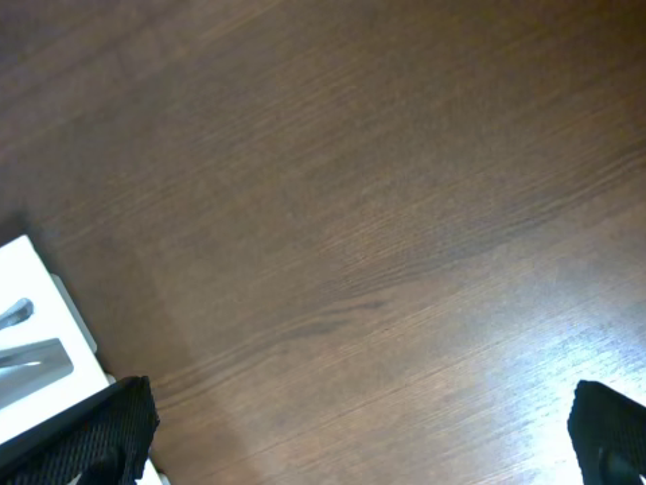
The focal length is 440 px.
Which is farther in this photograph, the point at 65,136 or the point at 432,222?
the point at 65,136

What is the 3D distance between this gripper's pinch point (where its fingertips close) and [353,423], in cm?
32.2

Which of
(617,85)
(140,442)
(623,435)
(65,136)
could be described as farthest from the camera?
(65,136)

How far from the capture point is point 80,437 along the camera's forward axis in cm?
7.5

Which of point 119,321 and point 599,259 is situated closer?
point 599,259

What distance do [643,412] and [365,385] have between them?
0.332 m

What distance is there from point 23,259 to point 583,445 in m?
0.409

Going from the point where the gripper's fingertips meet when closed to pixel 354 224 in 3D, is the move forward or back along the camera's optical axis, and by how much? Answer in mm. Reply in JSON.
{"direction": "forward", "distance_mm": 289}

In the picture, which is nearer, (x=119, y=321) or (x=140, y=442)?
(x=140, y=442)

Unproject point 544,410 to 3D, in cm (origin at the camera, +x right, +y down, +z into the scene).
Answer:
(19.6, 14.8, 37.0)

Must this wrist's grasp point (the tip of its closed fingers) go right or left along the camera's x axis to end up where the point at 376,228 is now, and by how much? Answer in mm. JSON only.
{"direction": "right", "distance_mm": 40}

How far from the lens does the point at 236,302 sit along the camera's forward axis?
398 mm

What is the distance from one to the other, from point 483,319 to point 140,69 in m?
0.376

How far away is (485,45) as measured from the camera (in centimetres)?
36.5

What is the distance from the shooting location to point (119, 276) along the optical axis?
0.409 m

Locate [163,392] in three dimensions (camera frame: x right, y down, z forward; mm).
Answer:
(-144, 136, 409)

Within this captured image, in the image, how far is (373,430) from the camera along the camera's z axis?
0.388 metres

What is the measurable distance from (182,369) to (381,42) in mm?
340

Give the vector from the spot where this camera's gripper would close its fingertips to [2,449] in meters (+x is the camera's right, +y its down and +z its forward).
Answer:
(-0.054, -0.004, -0.027)

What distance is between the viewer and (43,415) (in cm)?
40.7

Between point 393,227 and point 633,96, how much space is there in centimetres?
23.5

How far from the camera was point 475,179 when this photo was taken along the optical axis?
370mm

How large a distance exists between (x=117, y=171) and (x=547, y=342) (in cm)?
41.1

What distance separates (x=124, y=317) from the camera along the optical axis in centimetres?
41.0

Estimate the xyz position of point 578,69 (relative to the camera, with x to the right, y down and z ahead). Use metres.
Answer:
(0.220, -0.149, 0.356)

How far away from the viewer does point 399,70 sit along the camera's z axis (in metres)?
0.374

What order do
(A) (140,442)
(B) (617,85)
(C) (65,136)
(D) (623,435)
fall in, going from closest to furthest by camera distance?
(D) (623,435) < (A) (140,442) < (B) (617,85) < (C) (65,136)
